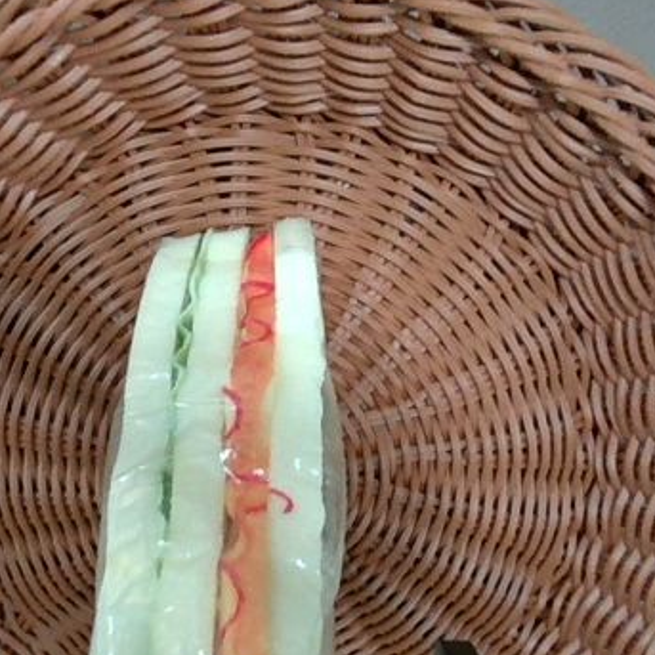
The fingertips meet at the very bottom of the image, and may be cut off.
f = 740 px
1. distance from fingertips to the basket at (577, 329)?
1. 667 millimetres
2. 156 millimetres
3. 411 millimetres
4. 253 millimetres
2. 156 millimetres
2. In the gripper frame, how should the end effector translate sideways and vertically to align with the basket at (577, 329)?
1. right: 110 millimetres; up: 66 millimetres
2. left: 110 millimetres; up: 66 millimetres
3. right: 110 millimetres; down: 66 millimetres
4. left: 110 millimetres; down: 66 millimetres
1. right: 110 millimetres; up: 66 millimetres
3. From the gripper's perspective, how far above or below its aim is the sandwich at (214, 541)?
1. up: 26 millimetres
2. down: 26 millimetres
1. up: 26 millimetres
